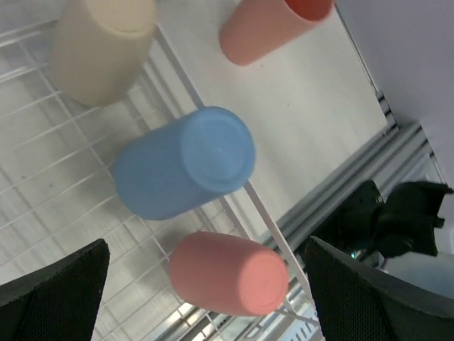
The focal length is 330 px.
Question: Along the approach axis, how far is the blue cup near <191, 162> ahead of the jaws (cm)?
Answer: 7.5 cm ahead.

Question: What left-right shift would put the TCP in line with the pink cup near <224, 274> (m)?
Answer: Approximately 0.015 m to the right.

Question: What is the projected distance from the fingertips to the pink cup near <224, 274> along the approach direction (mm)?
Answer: 44 mm ahead.

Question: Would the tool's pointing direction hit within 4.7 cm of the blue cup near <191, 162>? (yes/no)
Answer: yes

